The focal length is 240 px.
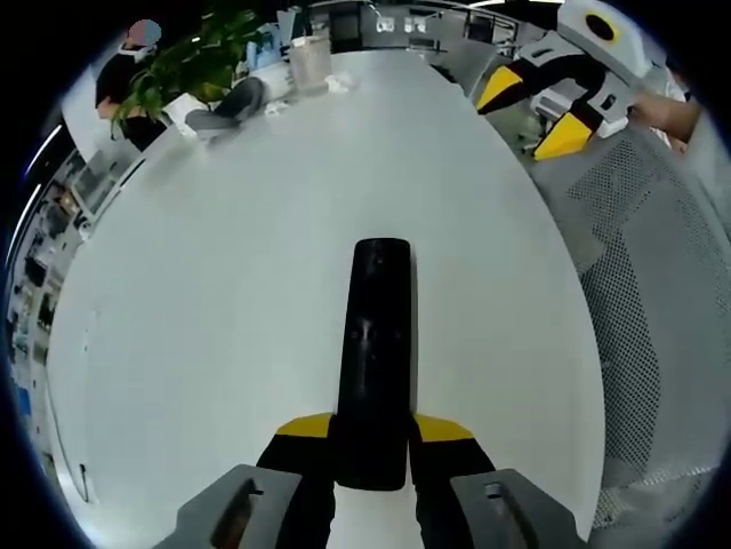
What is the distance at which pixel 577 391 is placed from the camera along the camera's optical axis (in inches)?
4.74

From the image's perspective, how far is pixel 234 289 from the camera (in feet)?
0.533

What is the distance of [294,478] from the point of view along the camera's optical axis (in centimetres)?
5.5

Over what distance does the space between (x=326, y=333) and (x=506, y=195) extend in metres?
0.206

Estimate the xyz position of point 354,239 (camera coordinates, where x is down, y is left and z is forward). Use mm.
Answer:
(-42, 19, 177)

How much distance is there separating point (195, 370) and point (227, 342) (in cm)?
3.8

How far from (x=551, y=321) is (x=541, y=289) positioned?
0.026m

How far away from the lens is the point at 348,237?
0.584 ft

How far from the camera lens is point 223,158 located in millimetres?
260

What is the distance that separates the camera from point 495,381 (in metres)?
0.130

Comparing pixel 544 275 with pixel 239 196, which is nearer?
pixel 544 275

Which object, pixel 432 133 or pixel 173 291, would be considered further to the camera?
pixel 432 133

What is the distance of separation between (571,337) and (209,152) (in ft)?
1.754

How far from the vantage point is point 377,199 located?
19.5 centimetres

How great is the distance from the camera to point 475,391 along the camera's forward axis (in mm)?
128

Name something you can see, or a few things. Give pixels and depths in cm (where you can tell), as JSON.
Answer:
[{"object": "white worktop", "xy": [229, 286], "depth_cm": 16.4}, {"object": "black remote control", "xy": [375, 343], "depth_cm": 11.9}, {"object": "potted plant", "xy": [200, 57]}]

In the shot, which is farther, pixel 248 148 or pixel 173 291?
pixel 248 148

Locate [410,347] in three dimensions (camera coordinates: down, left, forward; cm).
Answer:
(2.7, -1.6, 12.7)
